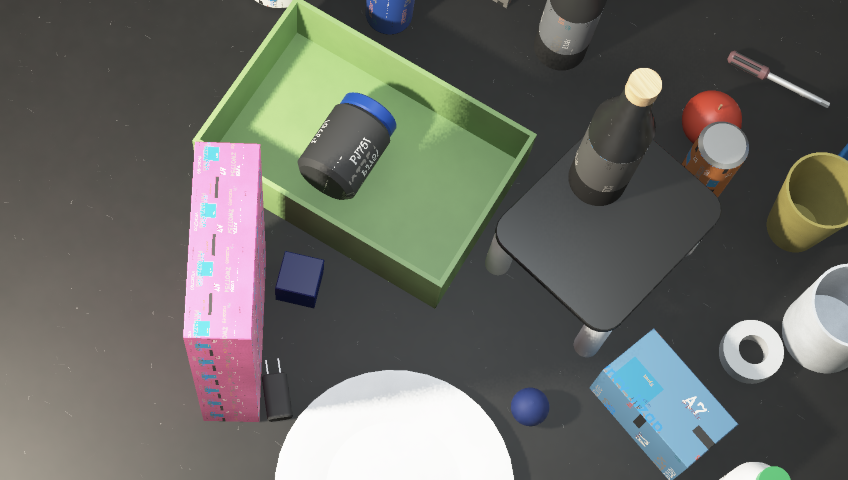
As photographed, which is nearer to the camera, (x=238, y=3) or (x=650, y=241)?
(x=650, y=241)

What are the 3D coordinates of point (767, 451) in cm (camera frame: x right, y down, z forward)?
(35.9, 22.1, 163.1)

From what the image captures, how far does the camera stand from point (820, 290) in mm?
1673

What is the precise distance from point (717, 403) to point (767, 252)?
222mm

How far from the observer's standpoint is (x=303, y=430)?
5.195ft

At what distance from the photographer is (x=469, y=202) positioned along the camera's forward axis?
66.65 inches

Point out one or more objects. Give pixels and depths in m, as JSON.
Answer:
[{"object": "screwdriver", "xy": [765, 73], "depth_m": 1.760}, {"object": "cup", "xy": [814, 199], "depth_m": 1.701}]

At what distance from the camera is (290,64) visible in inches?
68.11

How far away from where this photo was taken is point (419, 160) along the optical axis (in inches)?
67.11

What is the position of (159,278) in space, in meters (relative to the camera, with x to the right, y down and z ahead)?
(-0.278, 0.040, 1.640)

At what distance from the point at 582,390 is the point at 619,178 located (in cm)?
24.9

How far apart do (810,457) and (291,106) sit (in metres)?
0.670

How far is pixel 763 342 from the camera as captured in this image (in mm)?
1656

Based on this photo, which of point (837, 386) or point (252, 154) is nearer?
point (252, 154)

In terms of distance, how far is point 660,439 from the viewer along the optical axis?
1.554 m

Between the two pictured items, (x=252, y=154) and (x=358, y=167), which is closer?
(x=252, y=154)

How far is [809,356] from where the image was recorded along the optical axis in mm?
1635

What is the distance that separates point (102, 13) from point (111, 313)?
34.8 cm
